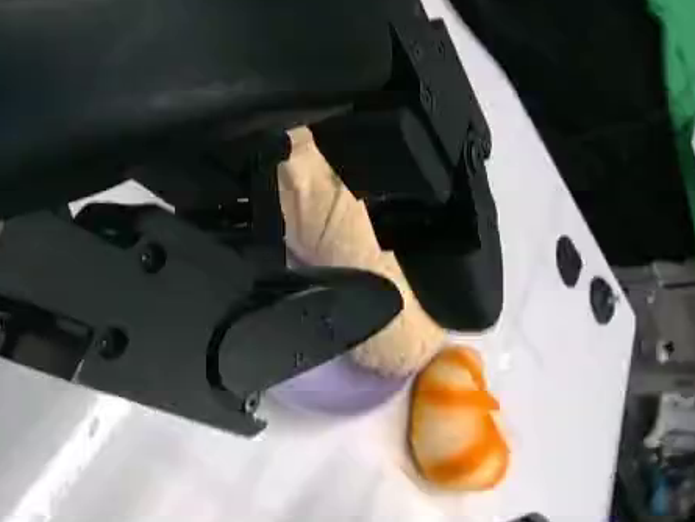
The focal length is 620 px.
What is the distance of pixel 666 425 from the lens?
7.542ft

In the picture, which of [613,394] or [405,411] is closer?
[405,411]

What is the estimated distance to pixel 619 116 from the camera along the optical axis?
0.861 m

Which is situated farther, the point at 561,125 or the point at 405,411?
the point at 561,125

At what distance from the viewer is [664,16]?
757mm

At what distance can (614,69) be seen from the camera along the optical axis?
82.1 centimetres

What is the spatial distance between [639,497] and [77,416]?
1296 mm

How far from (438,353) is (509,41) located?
0.583 meters

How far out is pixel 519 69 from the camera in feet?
2.905

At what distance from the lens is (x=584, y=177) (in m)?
0.952

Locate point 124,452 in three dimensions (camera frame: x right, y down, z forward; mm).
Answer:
(-103, 89, 297)

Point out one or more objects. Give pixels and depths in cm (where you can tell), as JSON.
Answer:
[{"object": "towel", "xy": [324, 218]}, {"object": "plate", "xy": [333, 389], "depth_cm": 38.3}]

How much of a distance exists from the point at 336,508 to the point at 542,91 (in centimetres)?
71.6

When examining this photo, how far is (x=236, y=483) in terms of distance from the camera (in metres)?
0.336

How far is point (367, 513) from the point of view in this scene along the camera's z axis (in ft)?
1.309

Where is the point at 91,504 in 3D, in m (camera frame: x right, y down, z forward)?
(-0.112, 0.107, 0.284)

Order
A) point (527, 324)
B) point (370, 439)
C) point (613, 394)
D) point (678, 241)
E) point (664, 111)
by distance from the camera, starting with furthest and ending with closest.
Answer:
point (678, 241)
point (664, 111)
point (613, 394)
point (527, 324)
point (370, 439)

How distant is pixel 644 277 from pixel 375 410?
0.812m
